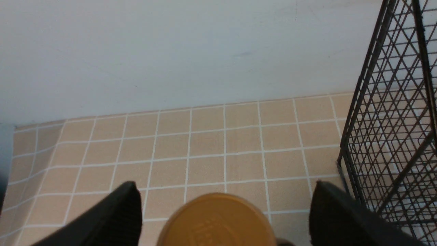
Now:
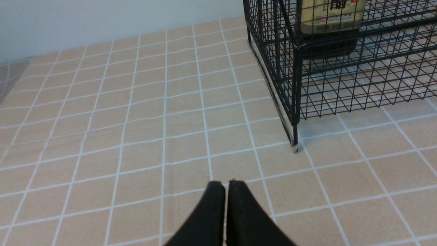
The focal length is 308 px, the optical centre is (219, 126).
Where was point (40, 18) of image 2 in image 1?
[74, 86]
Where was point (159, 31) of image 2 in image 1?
[216, 104]
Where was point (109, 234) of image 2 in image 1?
out of view
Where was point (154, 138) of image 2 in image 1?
out of view
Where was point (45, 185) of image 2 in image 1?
out of view
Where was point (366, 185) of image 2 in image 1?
out of view
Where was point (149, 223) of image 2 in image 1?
out of view
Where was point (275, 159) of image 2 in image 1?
out of view
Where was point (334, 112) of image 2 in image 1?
out of view
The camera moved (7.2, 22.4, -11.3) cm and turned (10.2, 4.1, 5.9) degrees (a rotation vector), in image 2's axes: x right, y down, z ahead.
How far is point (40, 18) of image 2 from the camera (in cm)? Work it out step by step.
Match in image 1: (74, 86)
Lens distortion: small
With the camera's turn undone = (74, 86) rotated by (-10.2, -4.1, -5.9) degrees = (46, 157)
Shift in y = 157 - 18 = 139 px
Pixels from centre = 157 - 126 = 31 px
Depth = (focal length · move down - pixels from centre · move ahead) / shift = (308 · 22.4 - 31 · (-11.3)) / 139 = (6899.2 - (-350.3)) / 139 = 7249.5 / 139 = 52.2 cm
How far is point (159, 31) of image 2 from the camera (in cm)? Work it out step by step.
Match in image 1: (216, 104)
Lens distortion: small
With the camera's turn undone = (216, 104) rotated by (-10.2, -4.1, -5.9) degrees = (194, 161)
Shift in y = 161 - 31 = 130 px
Pixels from centre = 161 - 126 = 35 px
Depth = (focal length · move down - pixels from centre · move ahead) / shift = (308 · 22.4 - 35 · (-11.3)) / 130 = (6899.2 - (-395.5)) / 130 = 7294.7 / 130 = 56.1 cm
